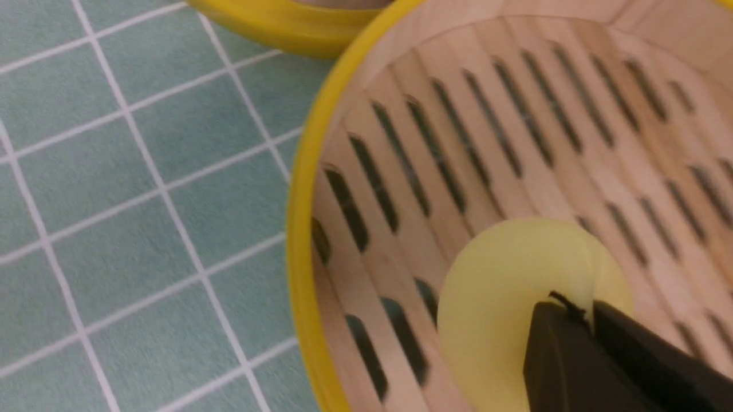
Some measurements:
> camera to the spot at pixel (208, 220) distance pls
(Unit: centimetres) Digits only.
21.4
> Work out how far the spot at pixel (184, 129) is from the camera's viewpoint. (Unit: centimetres) Digits only.
22.5
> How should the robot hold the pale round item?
Gently, without squeezing it
> Checking: how far is the spot at pixel (247, 283) from my camera right now? (Unit: centimetres) Digits only.
20.9
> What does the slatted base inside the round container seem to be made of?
Wood or bamboo
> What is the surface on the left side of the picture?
Blue-green tiles with pale grout
> Please tell me the depth of the bun at (515, 286) as seen from the camera. (Unit: centimetres) Digits only.
11.6
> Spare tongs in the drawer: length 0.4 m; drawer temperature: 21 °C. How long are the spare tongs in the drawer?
The spare tongs are 0.4 m long.
